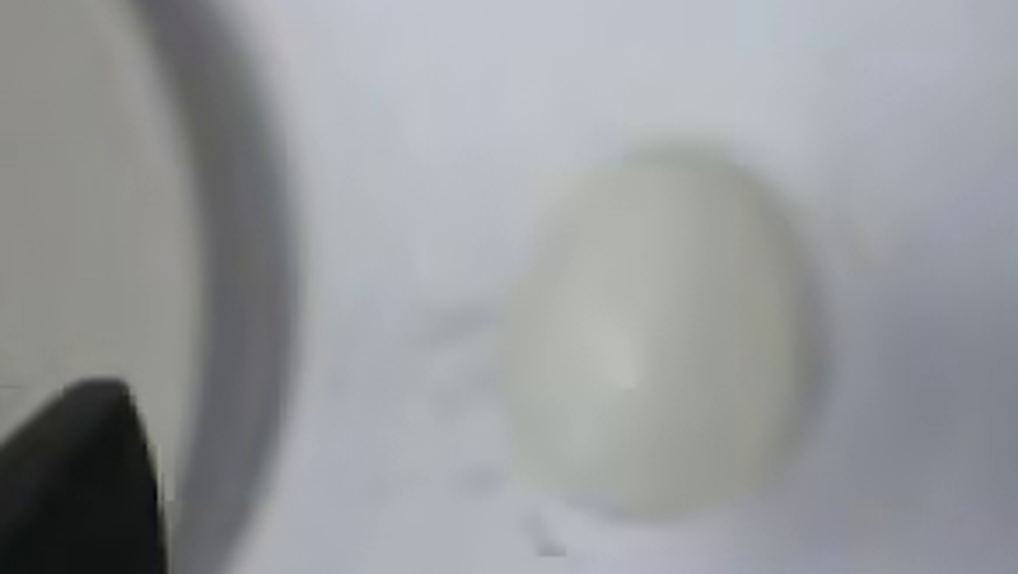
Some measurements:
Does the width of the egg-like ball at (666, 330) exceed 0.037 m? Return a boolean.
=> true
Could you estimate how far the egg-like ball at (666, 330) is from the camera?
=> 30.6 cm
